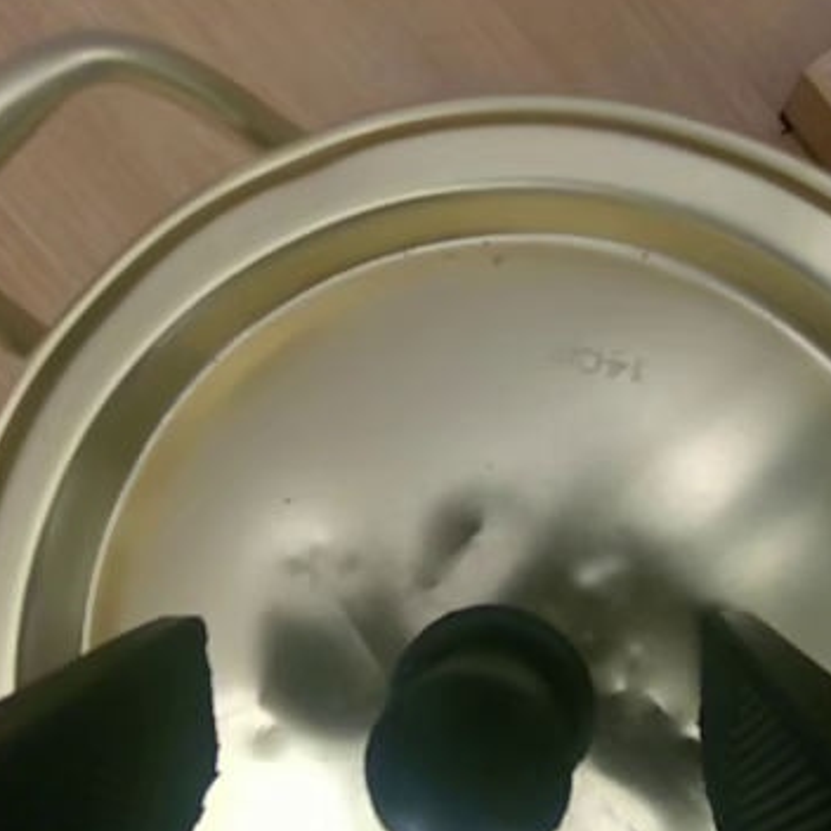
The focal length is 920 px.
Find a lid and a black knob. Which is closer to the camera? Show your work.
Lid: at (586, 364), depth ≈ 13.3 cm
Black knob: at (480, 735), depth ≈ 10.1 cm
Compare the depths: 10.1 < 13.3
Closer to the camera: black knob
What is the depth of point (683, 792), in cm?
12.6
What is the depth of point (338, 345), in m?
0.139
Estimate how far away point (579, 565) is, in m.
0.129
